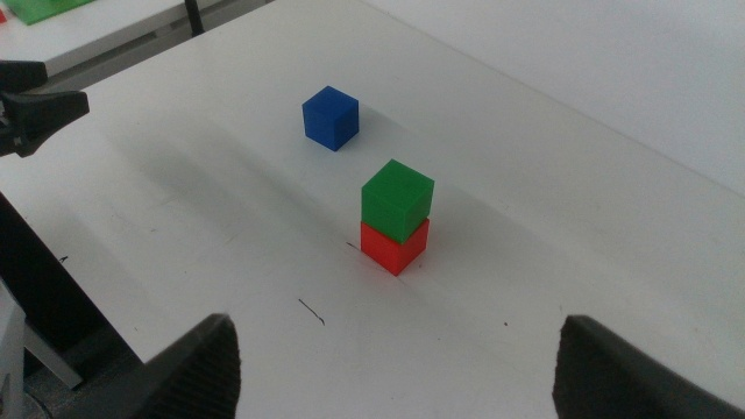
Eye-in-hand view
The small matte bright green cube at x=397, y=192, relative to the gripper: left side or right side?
right

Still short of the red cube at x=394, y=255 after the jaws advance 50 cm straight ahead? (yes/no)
No.

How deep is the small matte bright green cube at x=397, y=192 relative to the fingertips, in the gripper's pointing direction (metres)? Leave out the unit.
0.360

